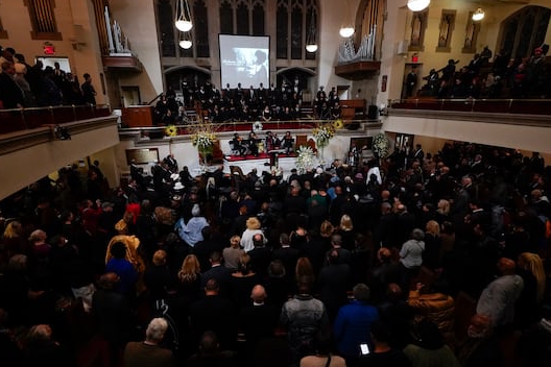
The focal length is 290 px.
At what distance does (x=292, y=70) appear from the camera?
55.9 feet

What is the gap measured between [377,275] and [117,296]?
2.77m

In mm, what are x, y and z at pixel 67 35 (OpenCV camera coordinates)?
(-7025, -4982, 9594)

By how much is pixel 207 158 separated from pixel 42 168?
633 centimetres

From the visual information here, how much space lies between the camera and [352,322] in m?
2.77

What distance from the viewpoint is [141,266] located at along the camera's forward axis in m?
4.08

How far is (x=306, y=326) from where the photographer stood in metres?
2.72

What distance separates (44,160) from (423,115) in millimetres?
11827

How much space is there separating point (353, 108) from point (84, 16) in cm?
1119

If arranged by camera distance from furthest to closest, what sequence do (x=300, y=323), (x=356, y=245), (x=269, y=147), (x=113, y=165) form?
(x=269, y=147) > (x=113, y=165) > (x=356, y=245) > (x=300, y=323)

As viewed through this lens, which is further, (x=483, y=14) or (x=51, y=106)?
(x=483, y=14)

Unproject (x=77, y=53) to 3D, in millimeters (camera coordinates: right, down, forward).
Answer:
(-6599, -4336, 9500)

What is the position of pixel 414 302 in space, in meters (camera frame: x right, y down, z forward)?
(1.42, 1.22, 3.02)

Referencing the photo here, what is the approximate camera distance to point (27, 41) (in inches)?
378

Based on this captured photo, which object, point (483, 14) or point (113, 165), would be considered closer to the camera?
point (113, 165)

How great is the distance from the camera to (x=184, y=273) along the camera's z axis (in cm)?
301

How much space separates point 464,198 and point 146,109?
10353mm

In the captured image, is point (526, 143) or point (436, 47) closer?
point (526, 143)

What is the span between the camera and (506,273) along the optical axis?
320 centimetres

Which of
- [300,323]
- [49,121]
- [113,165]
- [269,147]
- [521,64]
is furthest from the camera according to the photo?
[269,147]

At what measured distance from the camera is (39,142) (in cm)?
479

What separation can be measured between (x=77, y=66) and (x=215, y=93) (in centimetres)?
535

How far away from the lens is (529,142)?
757cm
